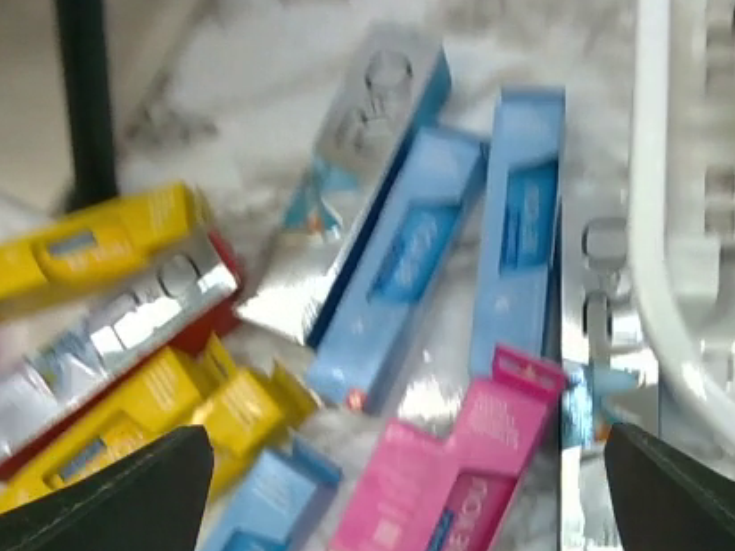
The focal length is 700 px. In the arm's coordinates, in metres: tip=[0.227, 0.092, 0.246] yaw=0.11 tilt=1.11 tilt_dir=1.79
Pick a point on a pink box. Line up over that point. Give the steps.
Pink box: pixel (473, 480)
Where the gripper would land: (503, 481)
Error right in the image ≈ -0.014 m
Error up in the image ≈ 0.002 m
Image right, in the arm's axes = (cos(yaw), sin(yaw)) = (cos(0.11), sin(0.11)) = (0.994, 0.110)
Image up, in the arm's axes = (-sin(yaw), cos(yaw)) = (-0.110, 0.994)
Move = error right × image right + error up × image up = -0.014 × (0.994, 0.110) + 0.002 × (-0.110, 0.994) = (-0.014, 0.000) m
Target = tip + move = (0.227, 0.092) + (-0.014, 0.000) = (0.213, 0.092) m
Distance to move = √((-0.014)² + 0.000²) = 0.014 m
Lined up before moving (within 0.02 m)? 0.014 < 0.02, so yes
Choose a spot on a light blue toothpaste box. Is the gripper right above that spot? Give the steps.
Light blue toothpaste box: pixel (288, 489)
Where the gripper would land: (503, 481)
Error right in the image ≈ -0.113 m
Error up in the image ≈ -0.002 m
Image right, in the arm's axes = (cos(yaw), sin(yaw)) = (cos(0.11), sin(0.11)) = (0.994, 0.110)
Image up, in the arm's axes = (-sin(yaw), cos(yaw)) = (-0.110, 0.994)
Move = error right × image right + error up × image up = -0.113 × (0.994, 0.110) + (-0.002) × (-0.110, 0.994) = (-0.112, -0.014) m
Target = tip + move = (0.227, 0.092) + (-0.112, -0.014) = (0.115, 0.078) m
Distance to move = √((-0.112)² + (-0.014)²) = 0.113 m
Lined up (within 0.02 m)? 0.113 ≥ 0.02, so no
